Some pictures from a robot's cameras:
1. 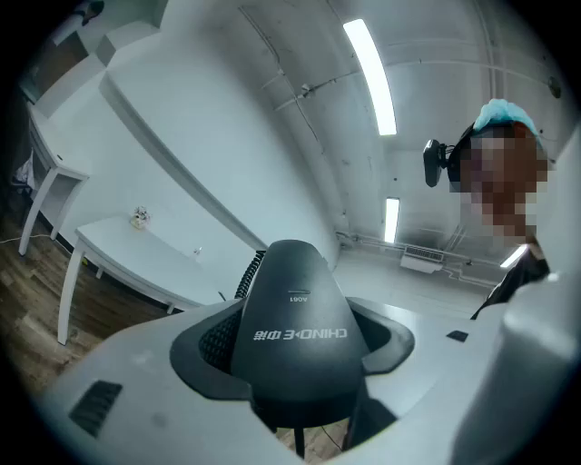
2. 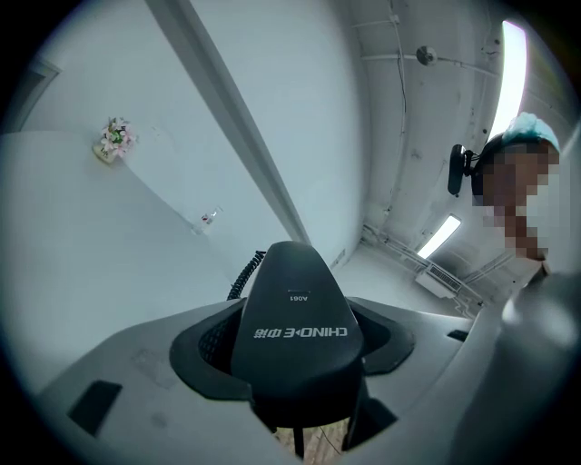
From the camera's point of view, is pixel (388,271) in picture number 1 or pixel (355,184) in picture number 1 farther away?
pixel (388,271) in picture number 1
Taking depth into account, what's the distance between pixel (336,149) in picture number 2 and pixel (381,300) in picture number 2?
3.36 m
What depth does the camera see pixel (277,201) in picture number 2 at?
1.28 m
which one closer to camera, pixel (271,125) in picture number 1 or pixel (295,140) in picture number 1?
pixel (271,125) in picture number 1
